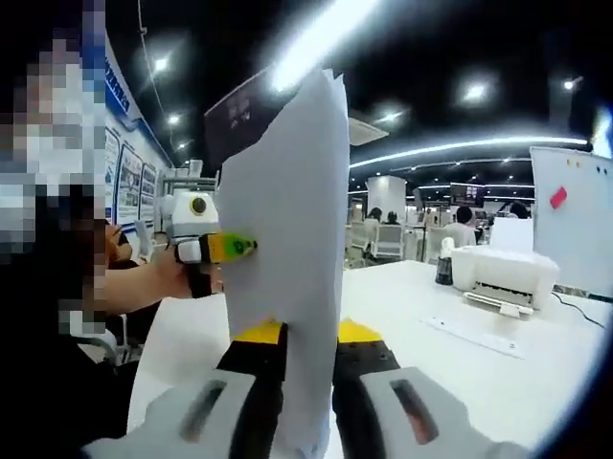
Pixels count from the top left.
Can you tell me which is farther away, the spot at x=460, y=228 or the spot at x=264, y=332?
The spot at x=460, y=228.
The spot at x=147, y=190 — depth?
Around 2.89 m.
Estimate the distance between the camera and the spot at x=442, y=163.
Around 4.14 m.
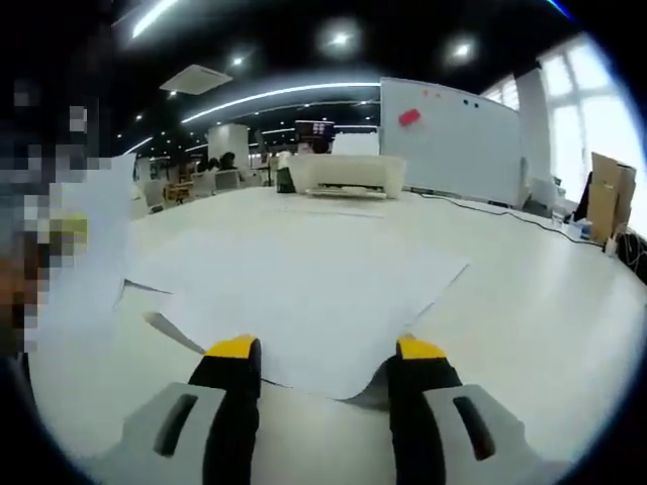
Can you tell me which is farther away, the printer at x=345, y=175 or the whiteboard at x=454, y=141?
The whiteboard.
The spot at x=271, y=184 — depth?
Around 3.68 m.
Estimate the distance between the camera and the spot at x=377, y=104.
Around 4.39 m.
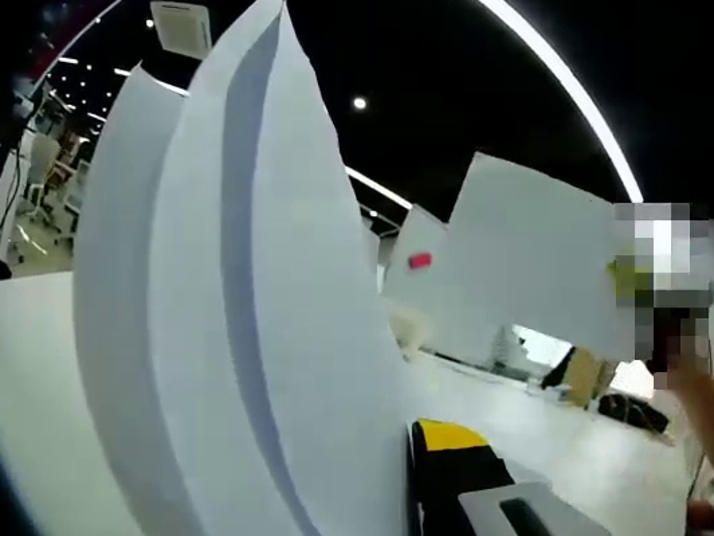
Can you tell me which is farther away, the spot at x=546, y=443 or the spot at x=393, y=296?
The spot at x=393, y=296.
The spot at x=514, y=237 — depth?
Around 0.29 m.
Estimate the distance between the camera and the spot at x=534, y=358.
Around 2.32 m.
